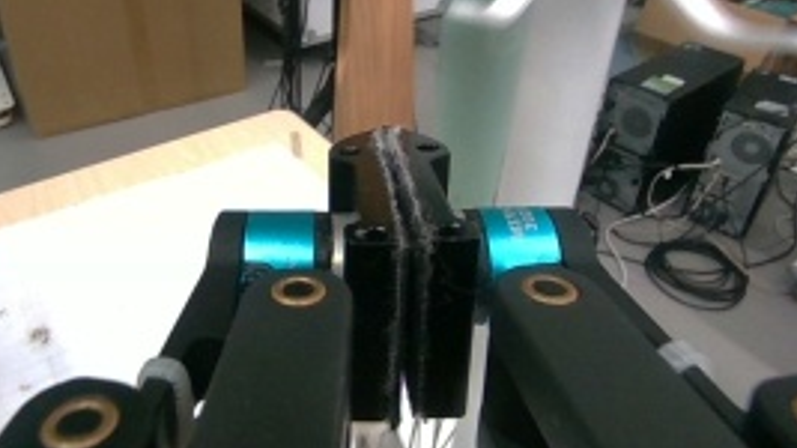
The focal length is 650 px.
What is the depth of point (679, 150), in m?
1.677
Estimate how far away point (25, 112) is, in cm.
201.4
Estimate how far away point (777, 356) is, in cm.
135.5
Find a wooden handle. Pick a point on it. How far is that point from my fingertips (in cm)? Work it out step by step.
Where the fingertips would meet: at (368, 197), depth ≈ 11.2 cm
Wooden handle: at (374, 73), depth ≈ 13.1 cm
Forward = object depth - fingertip depth = 13.1 - 11.2 = 1.9 cm
Right of the fingertips ≈ 0.3 cm
Down from the fingertips ≈ -2.4 cm
Total distance = √(forward² + right² + down²) = √(1.9² + 0.3² + (-2.4)²) = 3.1 cm
